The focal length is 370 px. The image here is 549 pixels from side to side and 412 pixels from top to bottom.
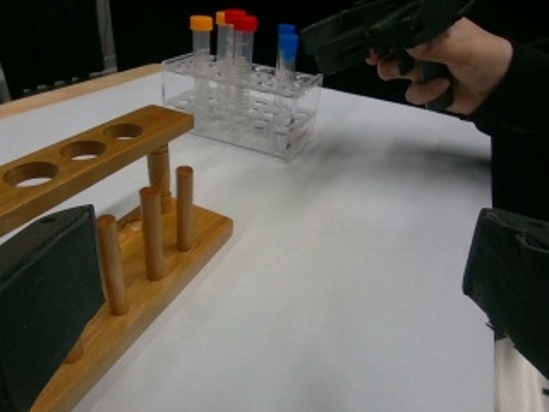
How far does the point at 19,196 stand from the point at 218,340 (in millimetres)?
120

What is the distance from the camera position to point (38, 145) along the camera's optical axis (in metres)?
0.357

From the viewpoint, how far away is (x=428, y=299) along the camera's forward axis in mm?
244

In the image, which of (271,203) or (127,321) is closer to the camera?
(127,321)

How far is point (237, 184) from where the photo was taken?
13.20 inches

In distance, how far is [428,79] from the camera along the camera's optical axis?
362mm

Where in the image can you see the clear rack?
(242, 110)

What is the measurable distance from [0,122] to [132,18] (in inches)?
46.25

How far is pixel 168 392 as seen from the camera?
0.565 ft

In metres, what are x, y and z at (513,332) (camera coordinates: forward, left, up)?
(0.079, -0.048, -0.026)

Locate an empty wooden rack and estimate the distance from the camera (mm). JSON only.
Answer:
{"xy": [47, 172], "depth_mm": 168}

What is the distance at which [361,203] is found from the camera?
33.2cm

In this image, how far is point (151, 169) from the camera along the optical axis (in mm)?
242

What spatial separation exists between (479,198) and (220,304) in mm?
274

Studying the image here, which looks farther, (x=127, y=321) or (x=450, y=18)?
(x=450, y=18)

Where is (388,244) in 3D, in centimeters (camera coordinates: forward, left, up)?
(28.7, -8.5, -2.9)

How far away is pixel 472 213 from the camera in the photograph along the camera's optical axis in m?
0.339

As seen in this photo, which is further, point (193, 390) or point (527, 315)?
point (193, 390)

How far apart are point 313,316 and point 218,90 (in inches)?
10.05
